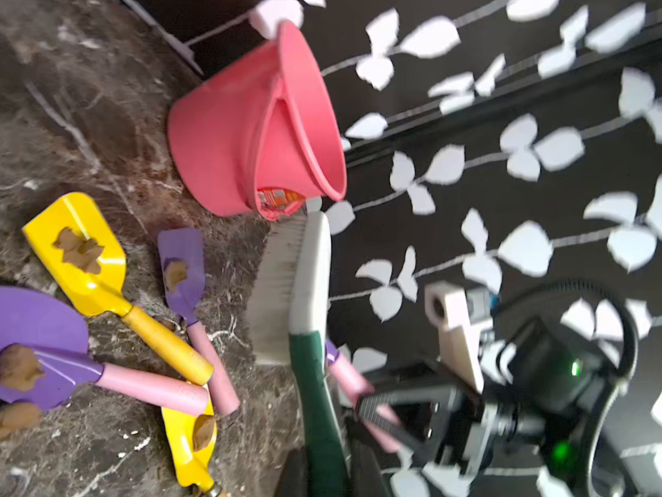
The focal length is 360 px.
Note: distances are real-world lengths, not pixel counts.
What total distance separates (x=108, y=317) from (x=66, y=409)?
7.5 cm

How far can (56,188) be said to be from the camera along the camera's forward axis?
0.958 ft

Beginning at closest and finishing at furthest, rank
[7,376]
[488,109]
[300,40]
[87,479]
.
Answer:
[7,376] → [87,479] → [300,40] → [488,109]

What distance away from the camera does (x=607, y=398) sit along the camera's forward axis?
0.31 m

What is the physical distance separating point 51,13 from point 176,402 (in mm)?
354

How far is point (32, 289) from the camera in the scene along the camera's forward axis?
0.26 m

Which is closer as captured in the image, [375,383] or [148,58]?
[375,383]

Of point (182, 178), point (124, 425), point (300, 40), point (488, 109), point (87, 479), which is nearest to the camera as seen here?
point (87, 479)

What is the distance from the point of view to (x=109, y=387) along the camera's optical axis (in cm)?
28.1

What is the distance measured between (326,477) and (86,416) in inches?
10.83

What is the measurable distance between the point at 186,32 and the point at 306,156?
0.32 meters

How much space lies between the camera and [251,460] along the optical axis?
1.478 feet

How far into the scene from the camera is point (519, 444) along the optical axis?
0.34m

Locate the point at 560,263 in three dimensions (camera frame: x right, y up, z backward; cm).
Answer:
(48.9, -3.1, -78.0)

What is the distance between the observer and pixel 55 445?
0.799 ft

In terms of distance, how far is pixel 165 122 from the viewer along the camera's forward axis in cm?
45.0

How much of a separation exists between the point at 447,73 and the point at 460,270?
398 mm

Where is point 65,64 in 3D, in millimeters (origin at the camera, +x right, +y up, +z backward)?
(-247, 160, -331)

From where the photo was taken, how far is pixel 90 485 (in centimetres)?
25.9

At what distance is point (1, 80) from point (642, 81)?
1.06 m

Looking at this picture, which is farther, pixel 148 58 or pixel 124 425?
pixel 148 58

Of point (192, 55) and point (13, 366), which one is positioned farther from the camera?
point (192, 55)

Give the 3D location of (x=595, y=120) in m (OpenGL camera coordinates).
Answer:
(0.573, 0.258, -0.802)
